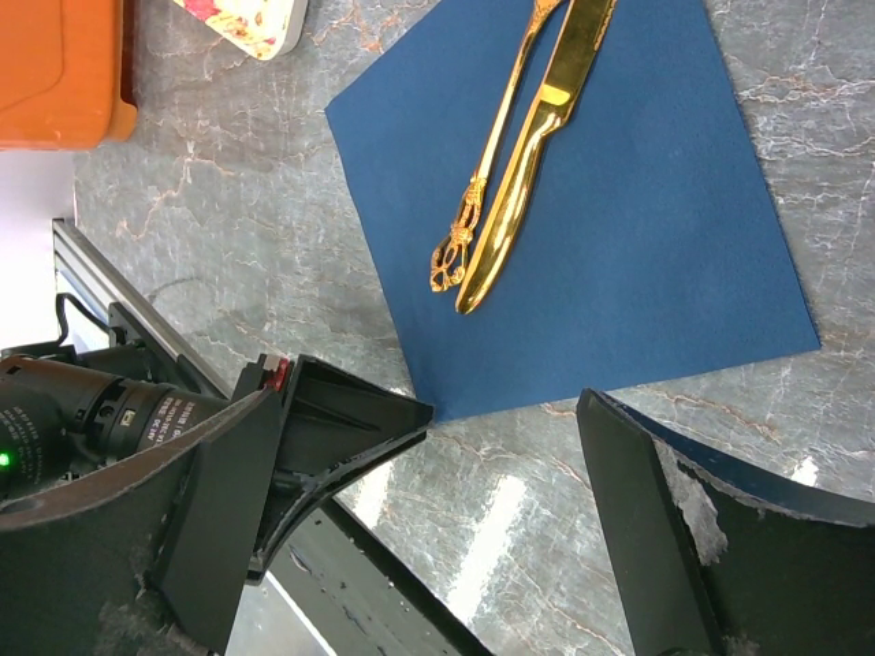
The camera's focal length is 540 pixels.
**Question:** Suppose a fan blew on the navy paper napkin at [648, 272] from the side that faces away from the centre of the picture. Which way would it get pushed, right or left?
[A] right
[B] left
**Answer:** B

**Question:** If the gold knife at [576, 48] were moved to the opposite side of the gripper, would it then be to the left of the gripper from the camera's view?
[A] yes
[B] no
**Answer:** A

